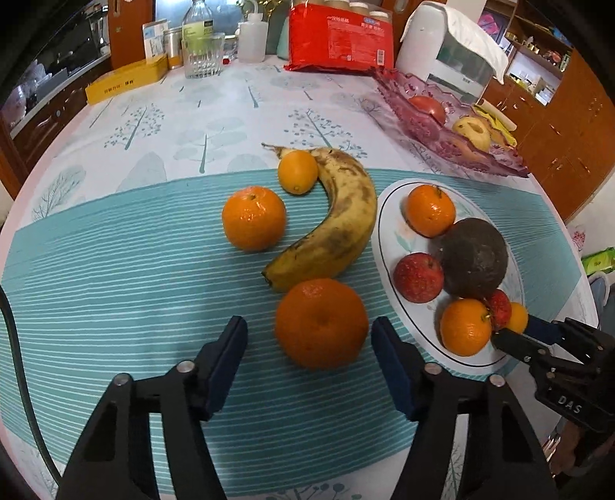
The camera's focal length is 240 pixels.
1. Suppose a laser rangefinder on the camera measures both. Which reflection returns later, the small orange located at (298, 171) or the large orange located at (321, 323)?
the small orange
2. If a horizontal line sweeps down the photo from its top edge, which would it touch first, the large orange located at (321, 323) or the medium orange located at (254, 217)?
the medium orange
